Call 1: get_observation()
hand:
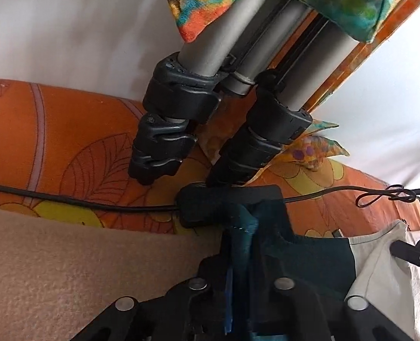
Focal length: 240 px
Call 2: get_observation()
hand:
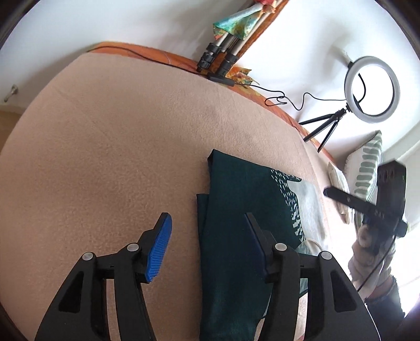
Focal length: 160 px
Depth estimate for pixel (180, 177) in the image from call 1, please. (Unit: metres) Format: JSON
{"result_m": 0.15}

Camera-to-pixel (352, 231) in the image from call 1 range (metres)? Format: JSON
{"result_m": 0.19}

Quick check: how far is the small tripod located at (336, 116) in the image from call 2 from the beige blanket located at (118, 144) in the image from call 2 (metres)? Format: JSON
{"result_m": 0.61}

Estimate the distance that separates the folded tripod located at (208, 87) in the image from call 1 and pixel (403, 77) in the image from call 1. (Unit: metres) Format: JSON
{"result_m": 0.18}

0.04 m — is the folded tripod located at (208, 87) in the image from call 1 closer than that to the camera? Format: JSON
{"result": false}

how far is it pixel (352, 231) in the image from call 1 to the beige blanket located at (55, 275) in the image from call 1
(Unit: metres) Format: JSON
{"result_m": 0.23}

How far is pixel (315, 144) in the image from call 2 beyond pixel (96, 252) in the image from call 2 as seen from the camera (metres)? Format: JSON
{"result_m": 0.47}

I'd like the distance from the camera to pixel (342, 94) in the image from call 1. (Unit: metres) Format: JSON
{"result_m": 0.16}

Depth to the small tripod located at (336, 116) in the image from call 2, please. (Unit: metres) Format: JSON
{"result_m": 0.39}

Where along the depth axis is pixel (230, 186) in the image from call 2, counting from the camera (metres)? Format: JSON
{"result_m": 0.17}

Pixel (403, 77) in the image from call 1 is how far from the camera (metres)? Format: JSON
{"result_m": 0.14}

